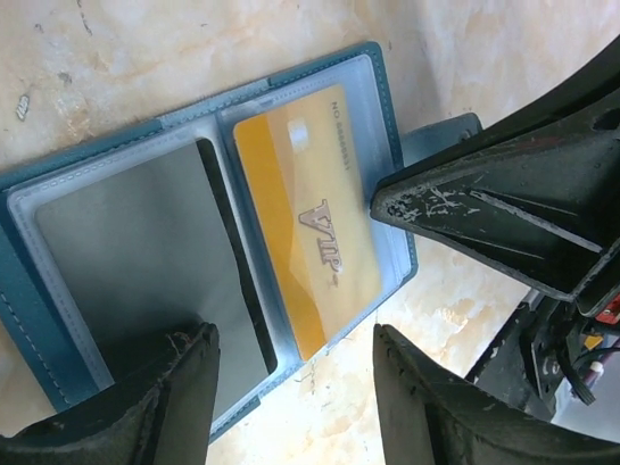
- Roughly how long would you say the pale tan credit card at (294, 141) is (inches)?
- About 3 in.
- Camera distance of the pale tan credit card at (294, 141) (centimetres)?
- About 16 cm.
